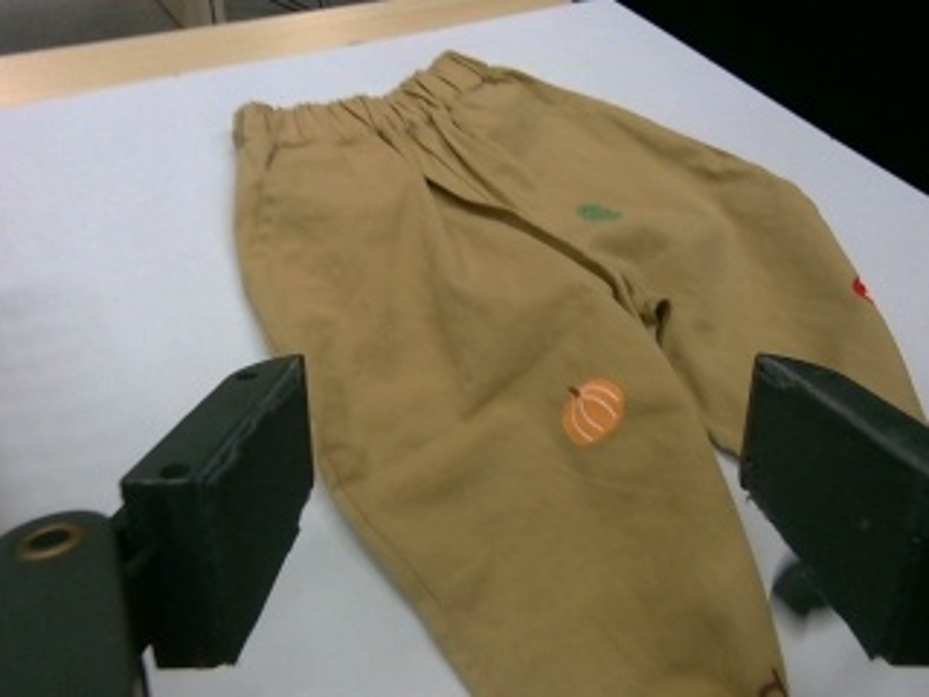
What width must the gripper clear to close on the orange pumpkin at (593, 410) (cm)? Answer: I'd estimate 2.4 centimetres.
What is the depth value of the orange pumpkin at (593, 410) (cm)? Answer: About 26.4 centimetres.
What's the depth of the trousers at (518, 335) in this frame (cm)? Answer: Roughly 27.9 centimetres from the viewpoint.
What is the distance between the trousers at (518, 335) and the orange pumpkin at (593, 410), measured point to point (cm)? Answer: About 4.7 centimetres, straight-line.
